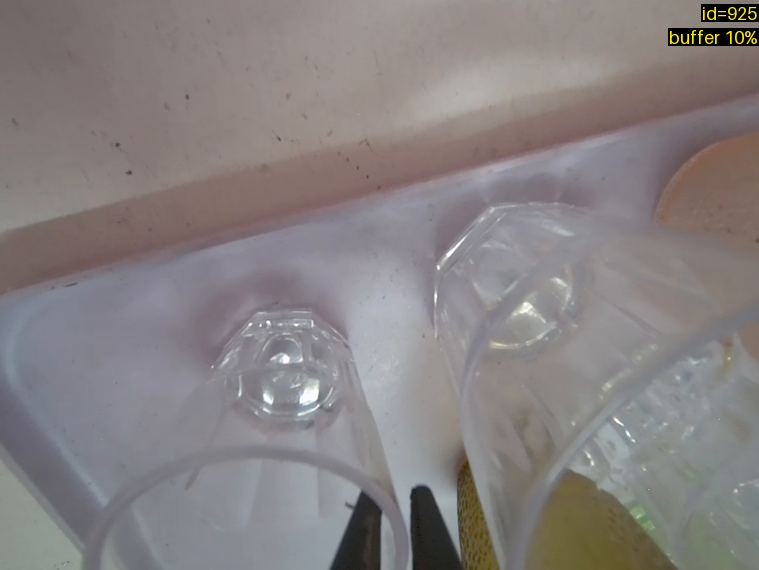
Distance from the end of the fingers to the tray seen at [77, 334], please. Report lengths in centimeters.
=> 11.3 cm
